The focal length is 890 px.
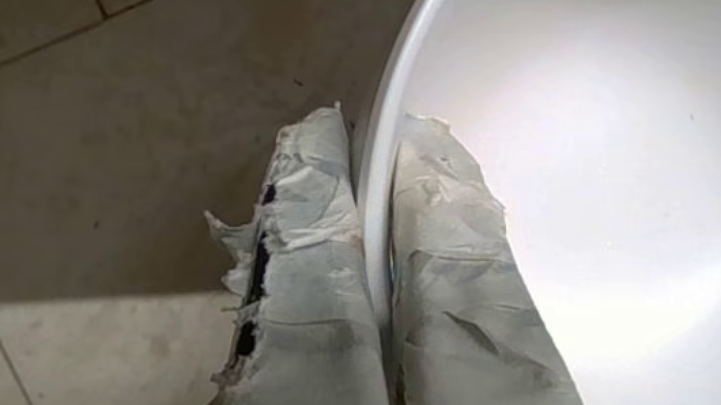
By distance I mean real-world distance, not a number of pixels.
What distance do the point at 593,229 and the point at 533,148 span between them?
0.060ft

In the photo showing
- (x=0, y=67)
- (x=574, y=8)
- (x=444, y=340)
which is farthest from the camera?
(x=0, y=67)

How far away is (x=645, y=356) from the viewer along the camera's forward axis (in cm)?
15.3

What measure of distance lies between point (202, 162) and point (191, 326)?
0.133 m

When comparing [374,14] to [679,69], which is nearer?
[679,69]

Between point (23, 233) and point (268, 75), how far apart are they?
0.231 m

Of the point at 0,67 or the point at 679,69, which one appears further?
the point at 0,67

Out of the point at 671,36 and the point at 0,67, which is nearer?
the point at 671,36

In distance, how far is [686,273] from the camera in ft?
0.512

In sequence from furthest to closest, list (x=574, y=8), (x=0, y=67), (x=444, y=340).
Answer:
1. (x=0, y=67)
2. (x=574, y=8)
3. (x=444, y=340)

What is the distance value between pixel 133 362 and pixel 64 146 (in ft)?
0.592

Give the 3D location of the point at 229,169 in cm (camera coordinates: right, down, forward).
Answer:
(-10.8, -2.7, 71.1)

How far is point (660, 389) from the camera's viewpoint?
0.495 feet

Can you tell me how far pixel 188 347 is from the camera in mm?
708

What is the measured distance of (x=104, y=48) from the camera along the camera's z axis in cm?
68.1

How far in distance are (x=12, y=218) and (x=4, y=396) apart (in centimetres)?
14.0

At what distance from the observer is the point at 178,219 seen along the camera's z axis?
702 mm

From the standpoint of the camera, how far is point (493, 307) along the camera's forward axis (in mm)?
83

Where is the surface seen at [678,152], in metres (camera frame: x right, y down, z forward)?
(0.053, -0.008, 0.152)

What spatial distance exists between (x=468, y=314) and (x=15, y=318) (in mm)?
660

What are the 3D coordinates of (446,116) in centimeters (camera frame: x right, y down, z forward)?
(1.3, -1.3, 13.8)

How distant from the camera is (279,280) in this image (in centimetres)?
8.6

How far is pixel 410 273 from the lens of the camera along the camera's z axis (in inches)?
3.48
